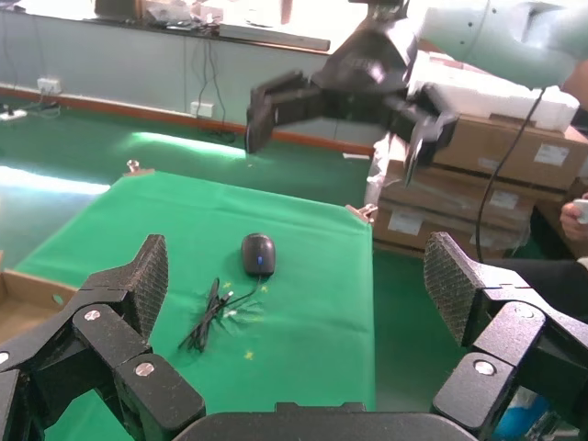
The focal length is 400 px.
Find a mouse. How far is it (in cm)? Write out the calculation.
Location: (259, 253)
Edges: (258, 233), (258, 277)
Size in pixels = 277 - 233 = 44 px
Physical size ≈ 6.1 cm
Depth = focal length * physical size / size in pixels = 400 * 6.1 / 44 = 55.5 cm
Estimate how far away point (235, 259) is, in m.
0.57
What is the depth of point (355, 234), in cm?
63.1
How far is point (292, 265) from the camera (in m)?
0.57
